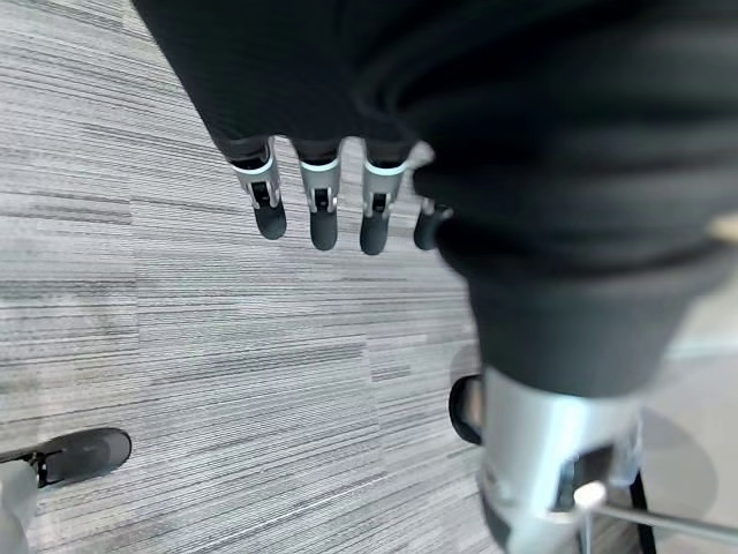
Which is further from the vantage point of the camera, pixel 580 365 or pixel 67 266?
pixel 67 266

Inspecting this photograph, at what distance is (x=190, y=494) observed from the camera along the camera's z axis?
57.0 centimetres

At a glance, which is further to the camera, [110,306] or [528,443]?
[110,306]

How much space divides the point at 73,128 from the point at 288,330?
45.4cm

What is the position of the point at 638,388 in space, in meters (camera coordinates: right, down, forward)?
(0.048, 0.017, 0.067)

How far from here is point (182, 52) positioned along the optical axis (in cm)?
6.9

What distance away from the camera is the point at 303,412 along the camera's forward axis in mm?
693

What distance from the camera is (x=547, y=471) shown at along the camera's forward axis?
8.0 cm

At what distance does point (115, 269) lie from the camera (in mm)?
550

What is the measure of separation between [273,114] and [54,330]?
0.60 meters

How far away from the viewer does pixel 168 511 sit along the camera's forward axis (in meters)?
0.55

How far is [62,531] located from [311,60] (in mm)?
683

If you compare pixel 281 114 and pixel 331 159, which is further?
pixel 331 159

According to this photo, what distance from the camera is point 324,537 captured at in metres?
0.69

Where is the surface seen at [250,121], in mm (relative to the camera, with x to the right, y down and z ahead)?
(-31, -43, 89)

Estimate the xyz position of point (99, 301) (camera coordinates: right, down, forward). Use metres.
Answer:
(-0.409, 0.006, 0.534)

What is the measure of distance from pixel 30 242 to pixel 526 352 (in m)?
0.67

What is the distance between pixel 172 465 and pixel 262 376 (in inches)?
7.31

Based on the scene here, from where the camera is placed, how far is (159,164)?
1.978 ft

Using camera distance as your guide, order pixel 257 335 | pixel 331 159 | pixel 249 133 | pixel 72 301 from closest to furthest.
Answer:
pixel 249 133 → pixel 331 159 → pixel 72 301 → pixel 257 335

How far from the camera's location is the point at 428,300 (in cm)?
92.0

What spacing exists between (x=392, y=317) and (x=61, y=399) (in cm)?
59.3

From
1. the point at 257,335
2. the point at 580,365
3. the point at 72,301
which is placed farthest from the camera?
the point at 257,335
